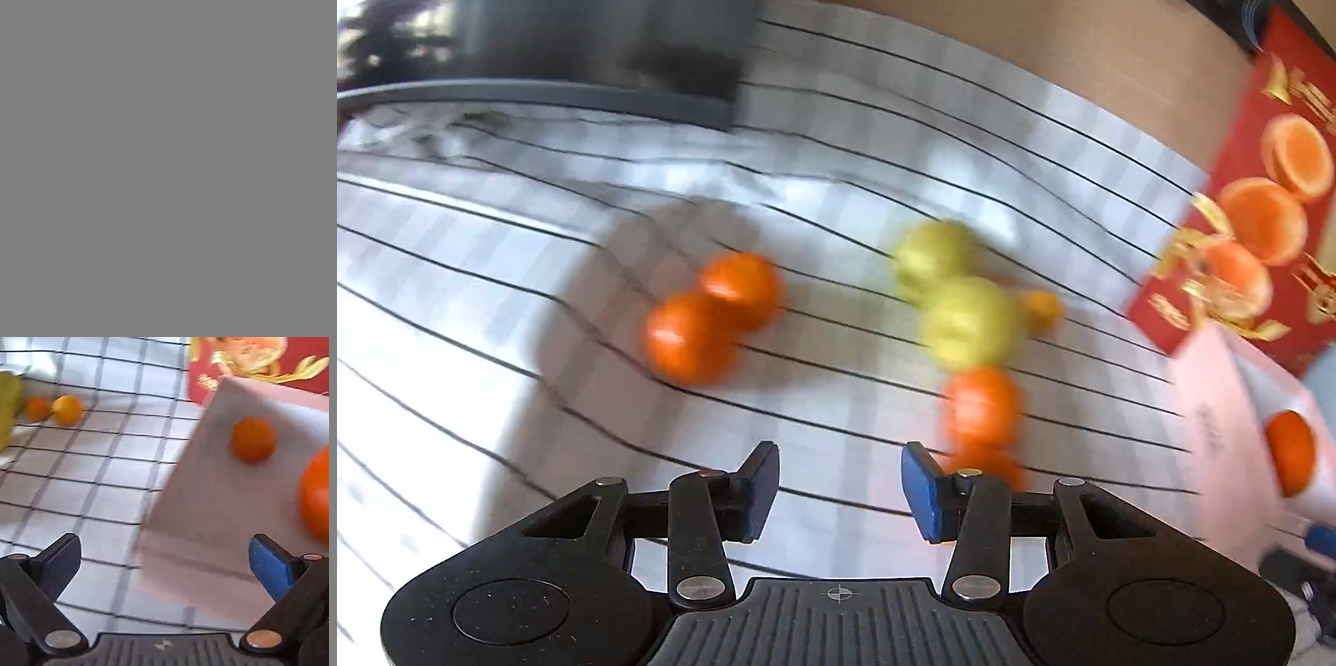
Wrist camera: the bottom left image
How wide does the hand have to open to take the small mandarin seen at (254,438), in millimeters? 42 millimeters
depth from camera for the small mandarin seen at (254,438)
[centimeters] The depth is 30.3 centimeters.
